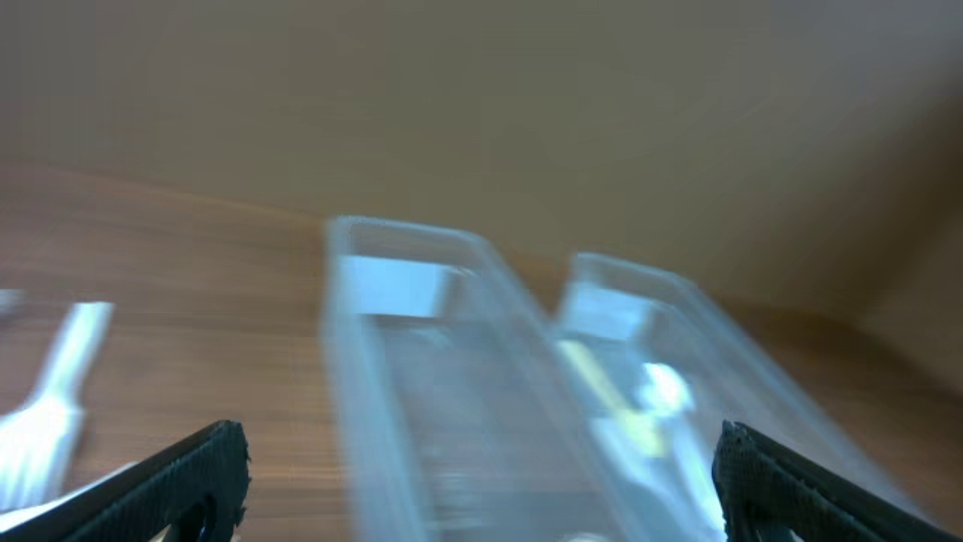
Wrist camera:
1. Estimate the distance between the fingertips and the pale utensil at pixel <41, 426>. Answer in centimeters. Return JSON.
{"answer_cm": 29.2}
